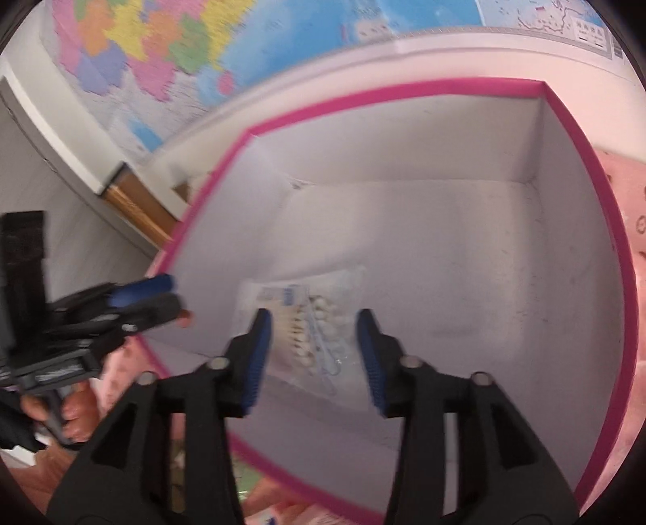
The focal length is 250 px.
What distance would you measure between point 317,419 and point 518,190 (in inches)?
10.03

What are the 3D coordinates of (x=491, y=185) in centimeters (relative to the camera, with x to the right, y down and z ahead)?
(16.6, -6.4, 18.2)

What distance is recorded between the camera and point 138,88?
273mm

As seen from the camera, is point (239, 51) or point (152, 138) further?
point (152, 138)

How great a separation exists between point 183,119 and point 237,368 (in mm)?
399

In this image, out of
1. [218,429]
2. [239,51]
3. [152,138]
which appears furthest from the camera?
[152,138]

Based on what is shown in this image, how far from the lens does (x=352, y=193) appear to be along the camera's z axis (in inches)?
10.47

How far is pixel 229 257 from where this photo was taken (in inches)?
9.77

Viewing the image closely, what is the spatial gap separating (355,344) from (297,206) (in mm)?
183

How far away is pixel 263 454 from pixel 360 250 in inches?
7.13

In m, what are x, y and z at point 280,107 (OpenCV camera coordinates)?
(-0.039, -0.168, 0.249)

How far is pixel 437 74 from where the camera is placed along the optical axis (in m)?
0.15

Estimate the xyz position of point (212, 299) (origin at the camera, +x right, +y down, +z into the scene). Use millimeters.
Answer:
(-102, 45, 232)

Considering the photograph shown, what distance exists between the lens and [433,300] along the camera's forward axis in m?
0.17

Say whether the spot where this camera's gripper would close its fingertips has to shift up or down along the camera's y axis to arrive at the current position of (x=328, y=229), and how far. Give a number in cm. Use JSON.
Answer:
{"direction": "up", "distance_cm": 6.1}

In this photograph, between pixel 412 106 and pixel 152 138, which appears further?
pixel 152 138

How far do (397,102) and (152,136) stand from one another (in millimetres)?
479

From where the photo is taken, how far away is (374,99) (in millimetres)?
168

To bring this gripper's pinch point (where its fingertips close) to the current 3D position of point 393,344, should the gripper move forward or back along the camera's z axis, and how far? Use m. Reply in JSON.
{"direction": "back", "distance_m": 0.041}

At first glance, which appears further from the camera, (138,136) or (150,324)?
(138,136)

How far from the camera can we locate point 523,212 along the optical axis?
15.4 cm

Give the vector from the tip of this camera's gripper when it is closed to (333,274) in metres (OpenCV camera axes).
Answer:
(0.016, -0.018, 0.091)

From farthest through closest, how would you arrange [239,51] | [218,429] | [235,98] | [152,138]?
[152,138]
[235,98]
[239,51]
[218,429]

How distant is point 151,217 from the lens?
1.231 feet

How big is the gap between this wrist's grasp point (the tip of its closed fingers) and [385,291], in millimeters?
83

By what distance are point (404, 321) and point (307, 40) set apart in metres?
0.25

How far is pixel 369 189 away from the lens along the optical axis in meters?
0.26
